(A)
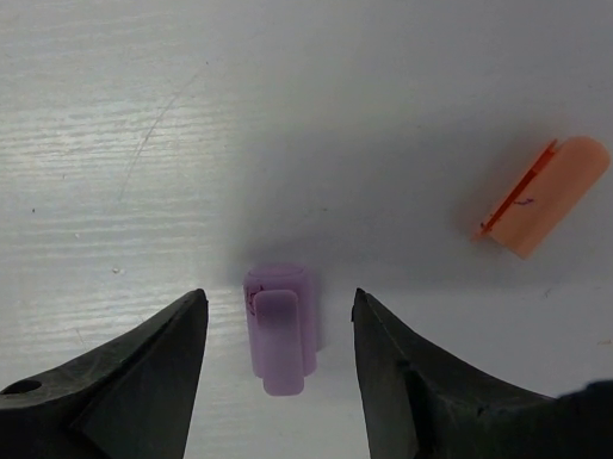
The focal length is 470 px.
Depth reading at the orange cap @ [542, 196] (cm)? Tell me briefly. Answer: 14.1 cm.
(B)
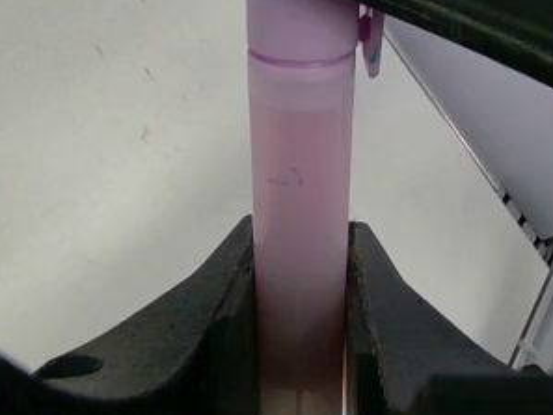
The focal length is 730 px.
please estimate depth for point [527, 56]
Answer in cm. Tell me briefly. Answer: Close to 7.7 cm.
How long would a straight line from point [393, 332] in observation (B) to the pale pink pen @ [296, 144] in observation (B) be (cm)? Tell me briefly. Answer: Roughly 2.9 cm in a straight line.
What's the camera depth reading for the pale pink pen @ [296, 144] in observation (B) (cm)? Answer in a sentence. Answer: The depth is 10.1 cm.
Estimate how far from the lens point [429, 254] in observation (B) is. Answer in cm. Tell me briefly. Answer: Maybe 62.3 cm.
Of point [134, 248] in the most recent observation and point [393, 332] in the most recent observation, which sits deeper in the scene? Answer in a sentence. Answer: The more distant is point [134, 248] in the most recent observation.
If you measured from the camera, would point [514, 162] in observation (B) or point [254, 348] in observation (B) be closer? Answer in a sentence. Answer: Point [254, 348] in observation (B) is closer to the camera.
